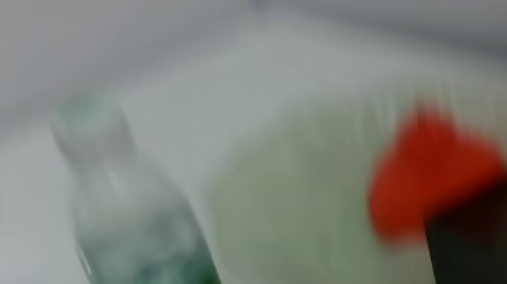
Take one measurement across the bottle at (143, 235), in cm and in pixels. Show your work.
Real size ≈ 5.6 cm
Edges: (82, 262), (194, 214)
Size in the image = sqrt((194 - 82)^2 + (262 - 214)^2) = 122 px
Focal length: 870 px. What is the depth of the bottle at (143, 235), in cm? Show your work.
Distance from the camera = focal length * real size / size in the image = 870 * 5.6 / 122 = 39.9 cm
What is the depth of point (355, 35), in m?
0.875
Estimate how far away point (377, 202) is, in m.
0.515
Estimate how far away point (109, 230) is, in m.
0.383
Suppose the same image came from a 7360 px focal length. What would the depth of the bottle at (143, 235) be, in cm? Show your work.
Distance from the camera = focal length * real size / size in the image = 7360 * 5.6 / 122 = 337.8 cm
